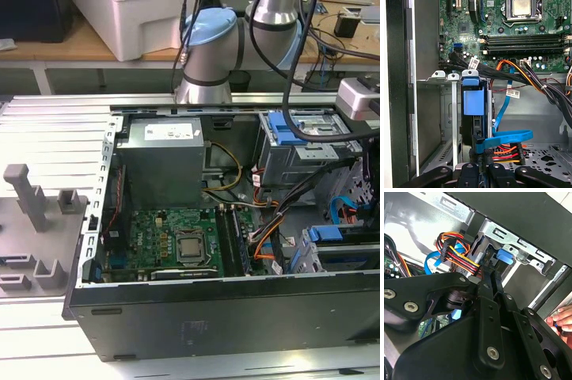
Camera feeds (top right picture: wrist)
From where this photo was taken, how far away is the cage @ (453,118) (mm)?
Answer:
170
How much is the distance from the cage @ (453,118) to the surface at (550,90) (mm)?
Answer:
161
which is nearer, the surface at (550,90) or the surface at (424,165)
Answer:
surface at (424,165)
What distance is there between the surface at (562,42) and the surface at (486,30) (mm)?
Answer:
140
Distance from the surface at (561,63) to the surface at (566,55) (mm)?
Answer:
16
